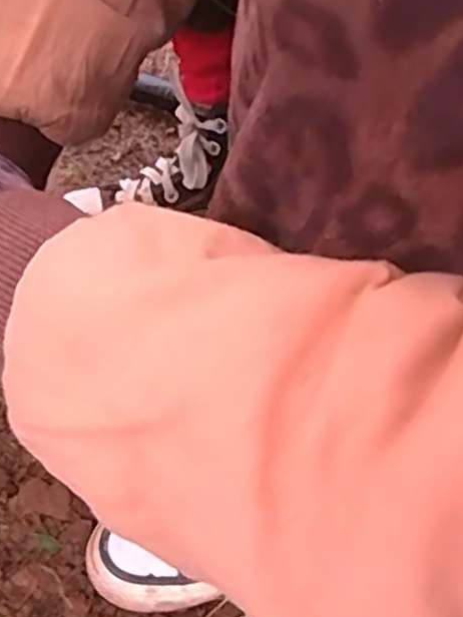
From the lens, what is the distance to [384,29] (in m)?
0.12

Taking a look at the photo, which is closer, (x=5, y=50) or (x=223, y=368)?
(x=223, y=368)

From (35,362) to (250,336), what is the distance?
5.2 cm

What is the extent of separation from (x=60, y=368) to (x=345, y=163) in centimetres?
7.4

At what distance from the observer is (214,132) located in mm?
536

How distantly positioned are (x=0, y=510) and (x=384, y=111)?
0.39m

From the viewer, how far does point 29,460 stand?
0.46 meters

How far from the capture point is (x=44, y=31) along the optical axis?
11.51 inches

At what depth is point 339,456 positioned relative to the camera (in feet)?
0.43

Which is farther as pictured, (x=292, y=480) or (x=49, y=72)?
(x=49, y=72)

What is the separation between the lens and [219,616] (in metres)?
0.42

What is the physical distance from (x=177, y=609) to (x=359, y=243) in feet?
1.12

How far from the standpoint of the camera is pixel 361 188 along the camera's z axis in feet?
0.47

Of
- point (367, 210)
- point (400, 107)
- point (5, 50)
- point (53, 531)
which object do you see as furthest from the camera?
point (53, 531)

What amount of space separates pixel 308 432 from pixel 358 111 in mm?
59

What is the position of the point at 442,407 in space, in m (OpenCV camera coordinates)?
(0.036, 0.017, 0.124)

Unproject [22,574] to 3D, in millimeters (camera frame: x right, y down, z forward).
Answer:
(-127, 162, 405)

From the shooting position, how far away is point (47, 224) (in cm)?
19.3

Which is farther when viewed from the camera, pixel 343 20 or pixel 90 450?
pixel 90 450

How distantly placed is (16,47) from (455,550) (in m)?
0.26

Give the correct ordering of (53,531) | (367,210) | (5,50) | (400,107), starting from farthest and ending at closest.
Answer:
(53,531) > (5,50) > (367,210) > (400,107)

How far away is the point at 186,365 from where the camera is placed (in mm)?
147

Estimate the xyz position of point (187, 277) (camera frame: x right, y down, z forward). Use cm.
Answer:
(-1.0, -0.6, 15.3)
